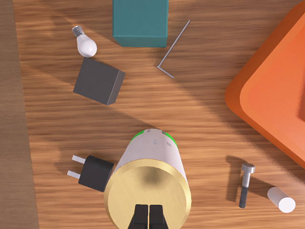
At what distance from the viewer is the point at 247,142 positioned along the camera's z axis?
0.266m

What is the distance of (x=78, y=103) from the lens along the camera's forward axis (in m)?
0.268

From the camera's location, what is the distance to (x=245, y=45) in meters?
0.251

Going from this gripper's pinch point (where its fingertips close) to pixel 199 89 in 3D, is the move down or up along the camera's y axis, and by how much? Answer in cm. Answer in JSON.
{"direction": "up", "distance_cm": 9.2}

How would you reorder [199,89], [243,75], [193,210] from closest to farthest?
[243,75]
[199,89]
[193,210]

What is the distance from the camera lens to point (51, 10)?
0.255 meters

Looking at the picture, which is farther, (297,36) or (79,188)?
(79,188)

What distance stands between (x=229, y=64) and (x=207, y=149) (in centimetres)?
11.0

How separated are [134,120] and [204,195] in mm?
139

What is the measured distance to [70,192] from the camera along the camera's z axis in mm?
284

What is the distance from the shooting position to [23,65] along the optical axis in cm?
26.4

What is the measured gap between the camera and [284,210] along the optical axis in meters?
0.248

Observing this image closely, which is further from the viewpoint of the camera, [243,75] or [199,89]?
[199,89]

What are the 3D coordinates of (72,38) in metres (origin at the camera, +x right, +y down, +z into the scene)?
(-0.100, -0.095, 0.258)

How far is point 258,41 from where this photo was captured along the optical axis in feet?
0.820

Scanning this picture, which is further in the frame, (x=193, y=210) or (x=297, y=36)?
(x=193, y=210)

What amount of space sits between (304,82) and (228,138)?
11.3cm

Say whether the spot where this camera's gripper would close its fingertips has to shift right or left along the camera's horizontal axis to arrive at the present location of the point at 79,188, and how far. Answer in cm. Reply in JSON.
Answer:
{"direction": "left", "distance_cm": 9.8}

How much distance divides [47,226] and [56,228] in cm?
1.2

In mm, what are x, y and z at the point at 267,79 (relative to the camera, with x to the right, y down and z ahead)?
(141, -43, 252)

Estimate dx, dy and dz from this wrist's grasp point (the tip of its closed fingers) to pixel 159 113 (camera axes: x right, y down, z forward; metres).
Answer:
(0.012, -0.062, 0.134)

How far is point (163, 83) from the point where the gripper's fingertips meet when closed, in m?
0.164

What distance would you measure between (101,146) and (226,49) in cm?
20.0

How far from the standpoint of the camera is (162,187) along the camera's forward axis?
15.0cm

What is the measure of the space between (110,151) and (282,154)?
0.223 m

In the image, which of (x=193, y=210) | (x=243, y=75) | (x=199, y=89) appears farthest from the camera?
(x=193, y=210)

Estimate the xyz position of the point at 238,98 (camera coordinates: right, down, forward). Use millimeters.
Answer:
(89, -17, 214)
